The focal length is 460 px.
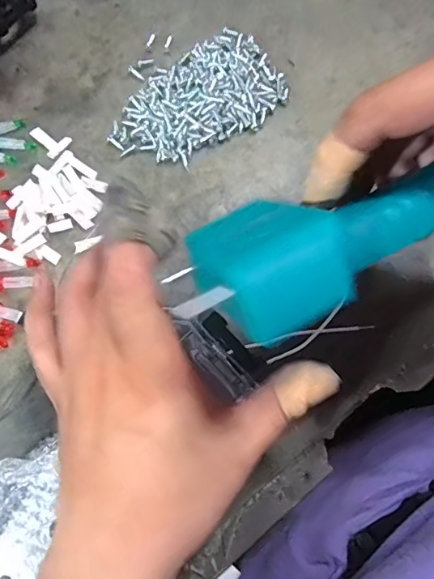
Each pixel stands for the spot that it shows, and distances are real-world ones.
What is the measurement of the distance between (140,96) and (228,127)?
0.07 metres

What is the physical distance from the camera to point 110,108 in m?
0.34

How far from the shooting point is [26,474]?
24.6cm

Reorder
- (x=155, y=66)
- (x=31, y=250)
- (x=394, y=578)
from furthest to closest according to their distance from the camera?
1. (x=155, y=66)
2. (x=31, y=250)
3. (x=394, y=578)

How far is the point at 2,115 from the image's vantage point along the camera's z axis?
1.101 feet

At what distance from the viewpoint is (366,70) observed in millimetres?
351

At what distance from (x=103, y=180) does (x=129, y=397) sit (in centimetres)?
18.7

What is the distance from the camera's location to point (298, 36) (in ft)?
1.18

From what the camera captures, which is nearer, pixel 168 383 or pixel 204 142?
pixel 168 383

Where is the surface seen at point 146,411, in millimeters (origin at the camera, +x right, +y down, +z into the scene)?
(-28, 48, 178)

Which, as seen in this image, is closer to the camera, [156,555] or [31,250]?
[156,555]

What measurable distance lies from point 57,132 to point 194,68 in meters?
0.11

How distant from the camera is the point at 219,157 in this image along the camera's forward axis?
1.084 ft

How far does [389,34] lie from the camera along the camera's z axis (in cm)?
36.3

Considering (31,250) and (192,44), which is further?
(192,44)

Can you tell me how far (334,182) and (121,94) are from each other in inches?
8.91

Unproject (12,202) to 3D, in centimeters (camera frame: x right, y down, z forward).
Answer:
(-13.8, -5.8, 31.0)

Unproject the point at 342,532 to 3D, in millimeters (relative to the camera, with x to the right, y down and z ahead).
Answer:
(77, 151, 285)

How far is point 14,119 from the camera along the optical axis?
334mm

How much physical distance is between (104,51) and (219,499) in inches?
12.70

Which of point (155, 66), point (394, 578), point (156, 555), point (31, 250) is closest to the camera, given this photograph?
point (156, 555)

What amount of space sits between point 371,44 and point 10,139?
0.27 metres

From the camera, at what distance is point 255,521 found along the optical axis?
0.854 ft
